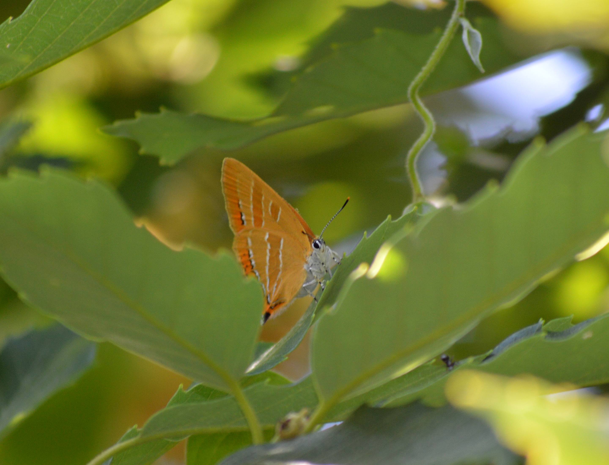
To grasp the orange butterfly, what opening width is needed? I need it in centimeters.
1.9 centimetres.

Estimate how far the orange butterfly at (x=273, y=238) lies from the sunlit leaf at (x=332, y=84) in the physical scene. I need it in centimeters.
2.8 centimetres.

